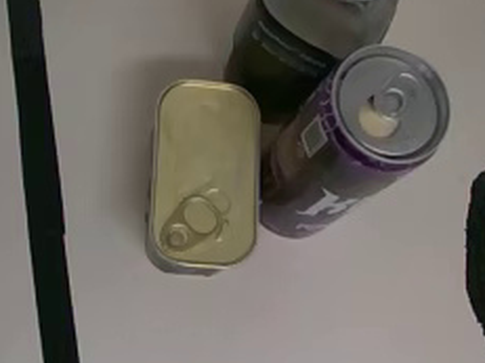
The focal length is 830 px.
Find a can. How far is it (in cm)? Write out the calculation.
Location: (374, 122)
Opposite edges: (304, 103), (388, 186)
Apparent size = sqrt((388 - 304)**2 + (186 - 103)**2) = 118 px
Actual size ~ 5.2 cm
Depth = focal length * actual size / apparent size = 830 * 5.2 / 118 = 36.6 cm
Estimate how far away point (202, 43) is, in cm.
51.0
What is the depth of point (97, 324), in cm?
44.3
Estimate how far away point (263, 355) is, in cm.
45.8
